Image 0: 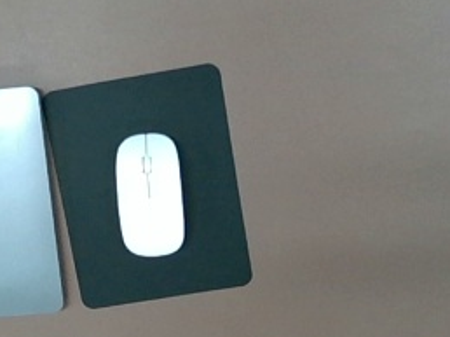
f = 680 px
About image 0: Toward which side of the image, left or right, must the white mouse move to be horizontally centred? right
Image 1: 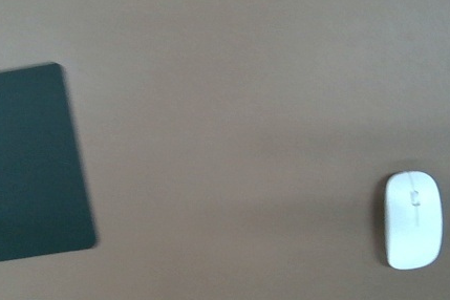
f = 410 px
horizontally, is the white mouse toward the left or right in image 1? right
